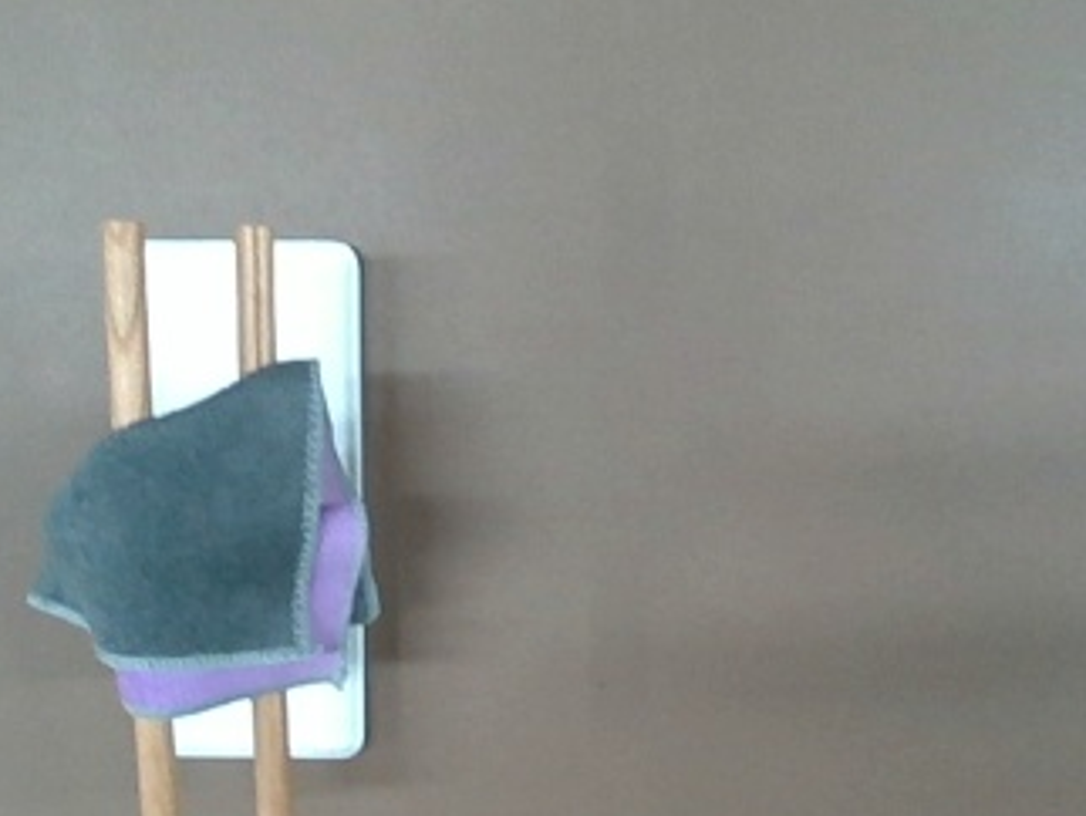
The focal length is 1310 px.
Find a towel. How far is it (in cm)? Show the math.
Location: (207, 531)
Edges: (152, 420), (244, 695)
Size in the image = √((244 - 152)² + (695 - 420)²) = 290 px
Real size ≈ 10.6 cm
Distance from the camera = focal length × real size / size in the image = 1310 × 10.6 / 290 = 47.9 cm
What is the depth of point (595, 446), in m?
0.607
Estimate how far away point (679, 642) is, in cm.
62.1
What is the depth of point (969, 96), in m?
0.581
